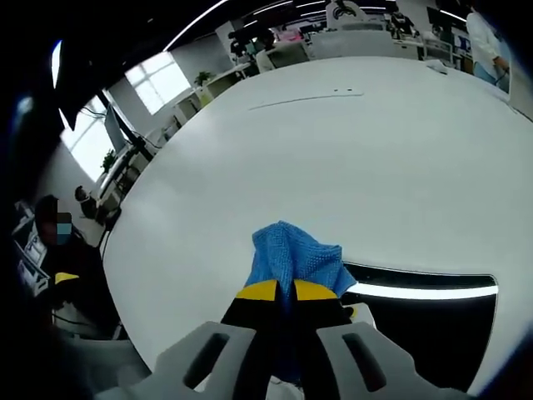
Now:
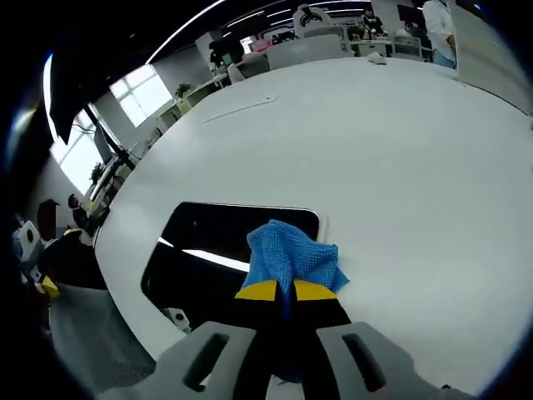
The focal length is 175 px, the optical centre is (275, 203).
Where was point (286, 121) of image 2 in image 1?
[408, 131]
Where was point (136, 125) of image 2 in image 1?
[152, 112]
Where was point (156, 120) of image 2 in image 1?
[174, 108]
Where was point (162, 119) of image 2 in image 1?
[180, 107]
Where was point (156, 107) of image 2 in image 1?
[174, 94]
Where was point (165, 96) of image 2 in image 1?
[183, 84]
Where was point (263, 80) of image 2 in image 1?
[317, 69]
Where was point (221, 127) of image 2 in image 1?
[295, 116]
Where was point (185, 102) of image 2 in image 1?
[205, 91]
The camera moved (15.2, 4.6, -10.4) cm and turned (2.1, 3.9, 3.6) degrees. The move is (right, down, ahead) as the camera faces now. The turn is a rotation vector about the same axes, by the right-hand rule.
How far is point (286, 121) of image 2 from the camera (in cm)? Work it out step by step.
Same point in image 1: (408, 131)
Lens distortion: too large to triangulate
Depth: about 30.6 cm
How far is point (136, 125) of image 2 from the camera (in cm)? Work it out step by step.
Same point in image 1: (152, 112)
Lens distortion: too large to triangulate
Depth: about 321.1 cm
